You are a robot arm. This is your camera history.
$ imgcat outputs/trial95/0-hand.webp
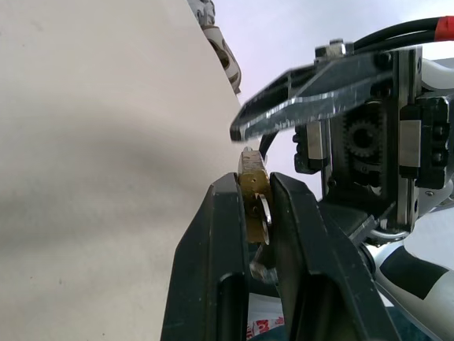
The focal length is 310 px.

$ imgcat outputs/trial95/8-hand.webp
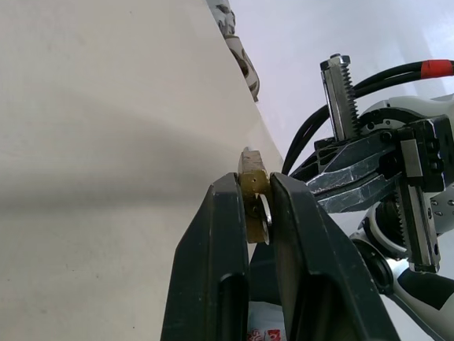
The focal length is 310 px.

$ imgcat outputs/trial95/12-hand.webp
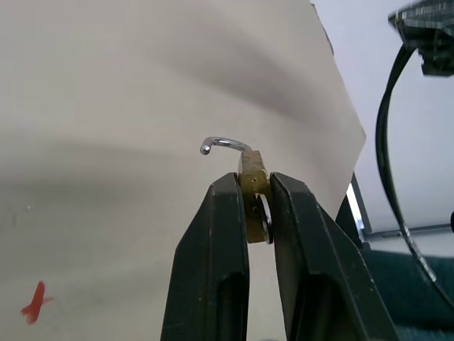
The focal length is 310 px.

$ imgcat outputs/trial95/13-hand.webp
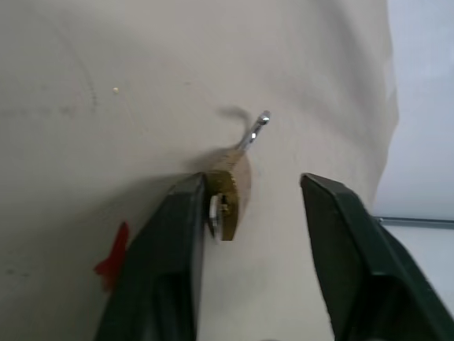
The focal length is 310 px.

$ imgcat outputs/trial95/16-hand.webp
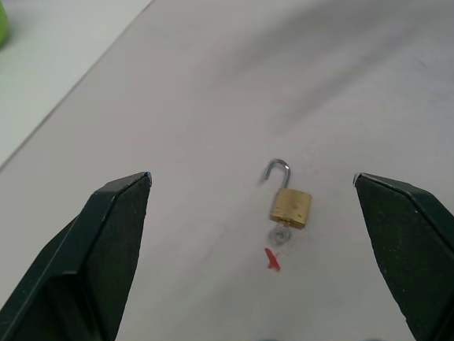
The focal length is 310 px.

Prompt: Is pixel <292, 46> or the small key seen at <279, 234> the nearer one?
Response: The small key seen at <279, 234>

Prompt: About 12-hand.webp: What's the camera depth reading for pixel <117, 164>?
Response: Around 16.8 centimetres

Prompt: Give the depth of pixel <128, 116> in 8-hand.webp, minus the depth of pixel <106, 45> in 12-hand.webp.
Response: 11.0 centimetres

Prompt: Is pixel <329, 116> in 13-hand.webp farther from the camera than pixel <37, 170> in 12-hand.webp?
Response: Yes

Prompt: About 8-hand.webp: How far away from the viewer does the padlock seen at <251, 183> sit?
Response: Around 9.7 centimetres

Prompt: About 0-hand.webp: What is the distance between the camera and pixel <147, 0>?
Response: Around 43.7 centimetres

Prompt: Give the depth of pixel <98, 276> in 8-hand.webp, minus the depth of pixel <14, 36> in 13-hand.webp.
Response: 15.3 centimetres

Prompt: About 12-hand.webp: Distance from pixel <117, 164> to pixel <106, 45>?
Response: Around 7.6 centimetres

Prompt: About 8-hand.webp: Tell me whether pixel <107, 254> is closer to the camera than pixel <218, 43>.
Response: Yes

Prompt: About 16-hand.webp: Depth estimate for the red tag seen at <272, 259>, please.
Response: Around 18.5 centimetres

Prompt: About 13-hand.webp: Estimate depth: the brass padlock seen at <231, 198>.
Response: Around 10.1 centimetres

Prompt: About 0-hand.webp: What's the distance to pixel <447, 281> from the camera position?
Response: Around 30.8 centimetres

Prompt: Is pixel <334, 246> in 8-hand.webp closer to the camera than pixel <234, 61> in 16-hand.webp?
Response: Yes

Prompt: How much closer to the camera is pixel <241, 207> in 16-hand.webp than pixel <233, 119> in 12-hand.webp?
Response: 6.5 centimetres

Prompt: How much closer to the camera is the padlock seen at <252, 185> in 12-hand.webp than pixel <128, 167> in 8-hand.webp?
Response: 17.5 centimetres

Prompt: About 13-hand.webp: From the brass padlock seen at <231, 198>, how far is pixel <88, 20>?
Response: Around 6.3 centimetres

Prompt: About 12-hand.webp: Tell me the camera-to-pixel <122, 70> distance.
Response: Around 18.9 centimetres

